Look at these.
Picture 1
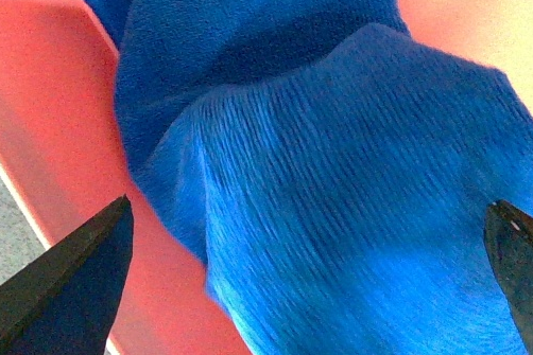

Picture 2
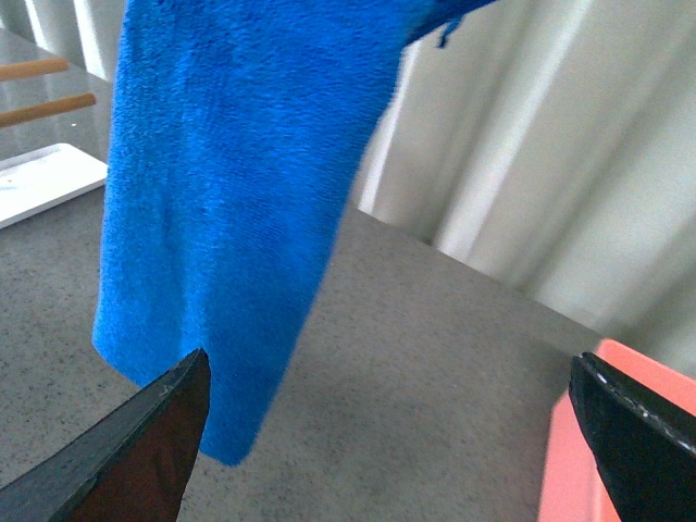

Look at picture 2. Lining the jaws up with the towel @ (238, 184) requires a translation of 4.5 cm to the left and 2.0 cm up.
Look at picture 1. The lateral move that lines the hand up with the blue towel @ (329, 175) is 0.9 cm to the right.
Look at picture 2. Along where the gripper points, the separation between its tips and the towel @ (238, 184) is 6.6 cm.
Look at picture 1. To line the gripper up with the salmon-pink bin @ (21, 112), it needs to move 10.3 cm to the left.
